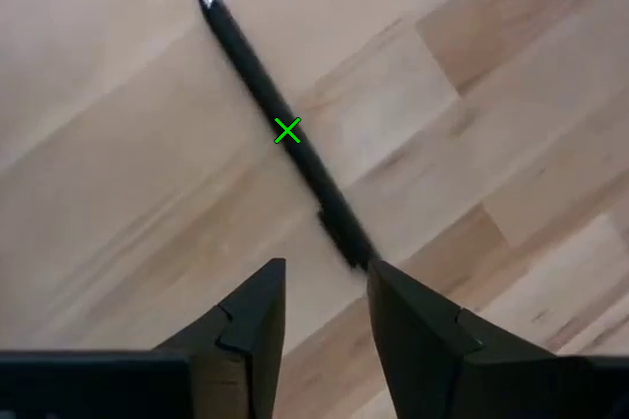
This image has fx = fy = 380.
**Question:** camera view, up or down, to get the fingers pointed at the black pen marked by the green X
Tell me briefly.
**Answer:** Up.

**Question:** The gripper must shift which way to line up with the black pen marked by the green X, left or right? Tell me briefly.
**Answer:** Left!

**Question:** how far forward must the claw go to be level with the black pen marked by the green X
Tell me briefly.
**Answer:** The black pen marked by the green X: 66mm.

